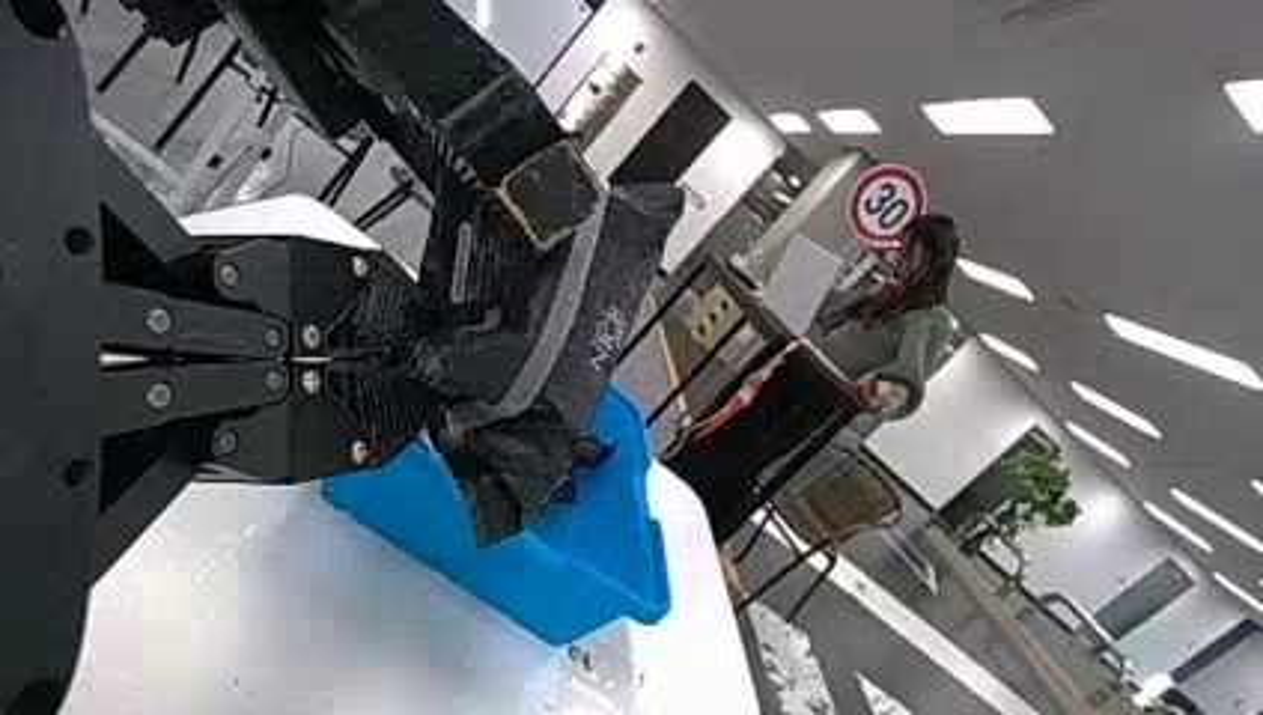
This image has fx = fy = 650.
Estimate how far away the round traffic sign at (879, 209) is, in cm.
343.8
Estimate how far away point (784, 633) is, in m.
2.657
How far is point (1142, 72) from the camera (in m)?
2.807
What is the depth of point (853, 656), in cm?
299.2
